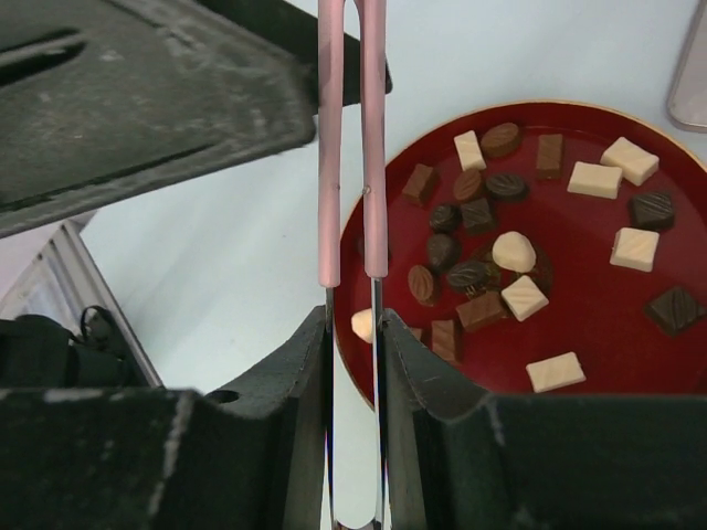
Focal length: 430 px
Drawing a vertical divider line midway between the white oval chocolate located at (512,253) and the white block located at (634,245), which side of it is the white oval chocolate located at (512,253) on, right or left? Left
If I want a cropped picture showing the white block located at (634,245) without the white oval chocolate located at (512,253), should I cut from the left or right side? Left
